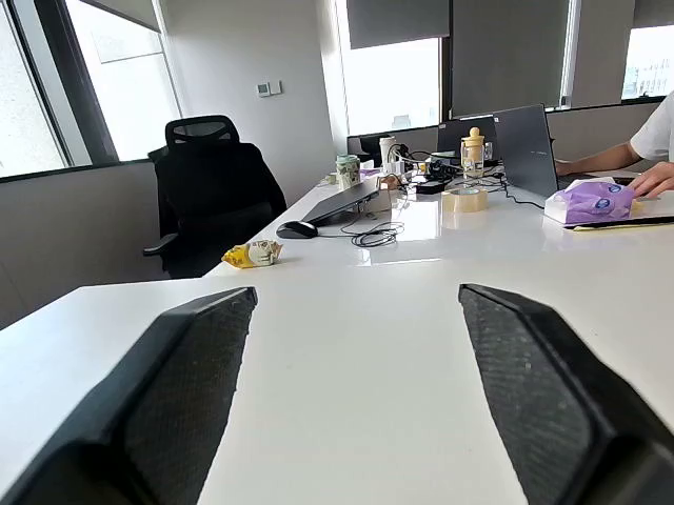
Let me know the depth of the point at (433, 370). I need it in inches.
11.8 inches
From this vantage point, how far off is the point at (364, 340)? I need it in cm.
35.4 centimetres
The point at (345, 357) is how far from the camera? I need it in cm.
33.0 centimetres
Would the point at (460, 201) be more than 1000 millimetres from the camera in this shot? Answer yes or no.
No
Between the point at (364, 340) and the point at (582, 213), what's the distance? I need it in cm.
52.0 centimetres
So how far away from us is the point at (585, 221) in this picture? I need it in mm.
601 millimetres
